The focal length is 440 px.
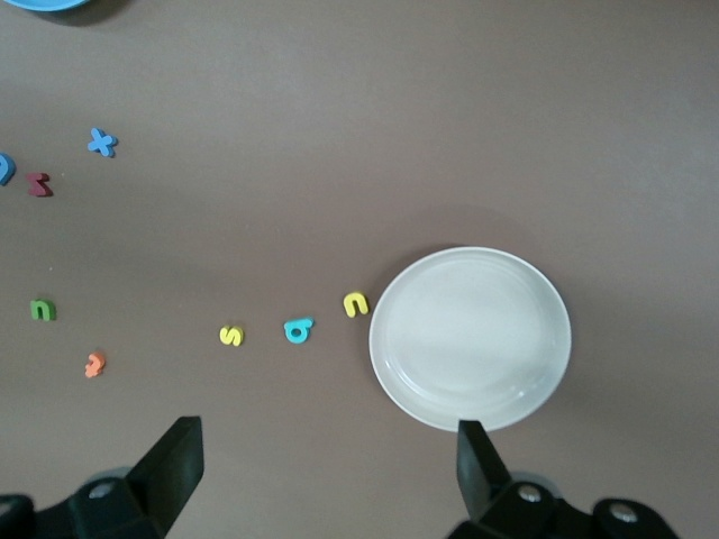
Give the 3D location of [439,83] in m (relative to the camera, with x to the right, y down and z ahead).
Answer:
(0.073, -0.176, 0.406)

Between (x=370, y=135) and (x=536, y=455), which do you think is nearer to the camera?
(x=370, y=135)

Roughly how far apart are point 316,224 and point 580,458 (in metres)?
0.387

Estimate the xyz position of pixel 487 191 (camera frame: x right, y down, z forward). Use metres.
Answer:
(0.122, -0.078, 0.424)

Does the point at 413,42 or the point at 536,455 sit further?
the point at 536,455

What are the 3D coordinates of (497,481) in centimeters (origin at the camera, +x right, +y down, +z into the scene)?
(3.5, 5.5, 11.3)

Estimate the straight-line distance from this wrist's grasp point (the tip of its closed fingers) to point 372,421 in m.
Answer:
0.354

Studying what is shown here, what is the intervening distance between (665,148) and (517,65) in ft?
0.514

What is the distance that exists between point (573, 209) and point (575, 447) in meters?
0.262

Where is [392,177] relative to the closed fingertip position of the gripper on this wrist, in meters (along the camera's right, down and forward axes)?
(0.041, -0.152, 0.268)

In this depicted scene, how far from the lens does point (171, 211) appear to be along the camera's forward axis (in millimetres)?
468

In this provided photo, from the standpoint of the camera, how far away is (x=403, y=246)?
447 millimetres

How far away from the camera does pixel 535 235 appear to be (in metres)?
0.428

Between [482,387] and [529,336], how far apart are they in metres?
0.075

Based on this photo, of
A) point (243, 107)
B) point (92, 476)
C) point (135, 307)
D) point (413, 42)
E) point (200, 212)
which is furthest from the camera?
point (92, 476)

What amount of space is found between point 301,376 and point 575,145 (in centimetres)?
37.1

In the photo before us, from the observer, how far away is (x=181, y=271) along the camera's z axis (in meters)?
0.483

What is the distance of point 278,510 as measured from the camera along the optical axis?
0.543m

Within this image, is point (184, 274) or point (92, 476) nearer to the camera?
point (184, 274)

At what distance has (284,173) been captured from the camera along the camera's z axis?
0.444 meters

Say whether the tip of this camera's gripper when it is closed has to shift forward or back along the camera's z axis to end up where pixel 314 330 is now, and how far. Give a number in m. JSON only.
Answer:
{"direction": "forward", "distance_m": 0.317}

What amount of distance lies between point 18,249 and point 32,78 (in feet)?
0.631

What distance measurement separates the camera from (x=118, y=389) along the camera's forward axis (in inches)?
20.86

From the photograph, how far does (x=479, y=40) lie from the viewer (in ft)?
1.294

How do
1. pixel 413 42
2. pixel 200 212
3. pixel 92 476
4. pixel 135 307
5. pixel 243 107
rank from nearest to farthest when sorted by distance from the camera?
pixel 413 42, pixel 243 107, pixel 200 212, pixel 135 307, pixel 92 476

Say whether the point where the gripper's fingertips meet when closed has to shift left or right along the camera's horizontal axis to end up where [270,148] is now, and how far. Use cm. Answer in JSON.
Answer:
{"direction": "left", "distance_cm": 8.3}

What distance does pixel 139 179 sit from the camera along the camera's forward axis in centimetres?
46.4
